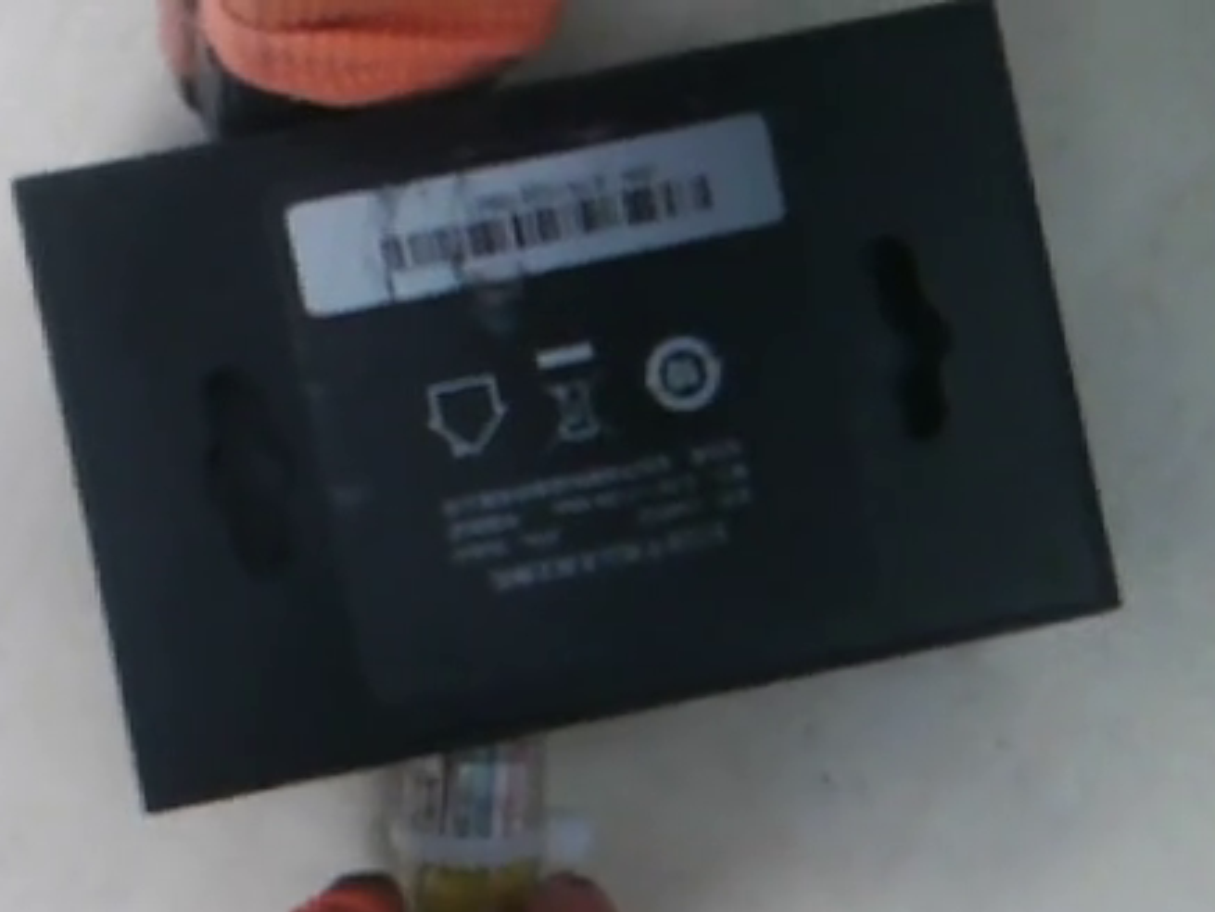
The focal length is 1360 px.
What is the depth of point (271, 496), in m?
0.10
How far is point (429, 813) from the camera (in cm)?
11.2
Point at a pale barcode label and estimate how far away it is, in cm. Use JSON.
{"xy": [699, 182], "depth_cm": 10.4}
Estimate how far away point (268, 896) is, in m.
0.13
